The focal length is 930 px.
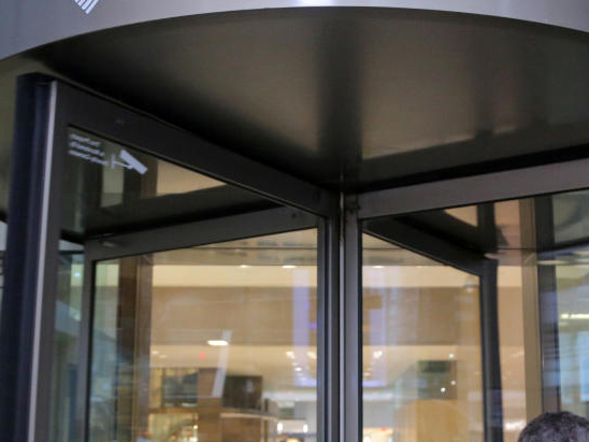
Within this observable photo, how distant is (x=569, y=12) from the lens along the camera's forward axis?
6.31 ft

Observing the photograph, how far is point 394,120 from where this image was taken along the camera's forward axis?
2.67 meters

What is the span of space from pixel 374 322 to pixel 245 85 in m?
1.42

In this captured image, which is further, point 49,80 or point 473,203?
point 473,203

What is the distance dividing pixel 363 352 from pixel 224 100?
4.49 feet

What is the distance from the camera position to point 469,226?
3378mm

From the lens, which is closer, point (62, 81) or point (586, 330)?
point (62, 81)

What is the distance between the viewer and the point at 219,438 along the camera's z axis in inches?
133

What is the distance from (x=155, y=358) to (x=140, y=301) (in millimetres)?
218

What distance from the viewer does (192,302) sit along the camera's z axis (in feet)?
10.8

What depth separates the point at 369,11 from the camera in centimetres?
188

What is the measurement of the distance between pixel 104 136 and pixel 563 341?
188cm

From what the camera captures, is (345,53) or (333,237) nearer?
(345,53)

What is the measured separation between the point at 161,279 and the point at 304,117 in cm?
89

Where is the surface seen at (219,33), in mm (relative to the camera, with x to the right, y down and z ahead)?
(-159, -402, 2033)

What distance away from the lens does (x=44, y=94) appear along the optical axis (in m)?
2.23

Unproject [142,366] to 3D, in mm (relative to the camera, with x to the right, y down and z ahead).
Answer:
(-512, 491, 3140)

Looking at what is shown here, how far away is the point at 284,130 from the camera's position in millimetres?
2762

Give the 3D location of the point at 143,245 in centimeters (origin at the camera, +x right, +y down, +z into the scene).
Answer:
(-49, 8, 307)

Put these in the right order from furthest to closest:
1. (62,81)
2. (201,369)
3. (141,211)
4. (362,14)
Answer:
(201,369), (141,211), (62,81), (362,14)

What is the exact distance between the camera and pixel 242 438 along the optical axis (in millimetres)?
3406

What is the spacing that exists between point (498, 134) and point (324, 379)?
118 cm

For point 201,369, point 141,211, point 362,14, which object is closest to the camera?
point 362,14
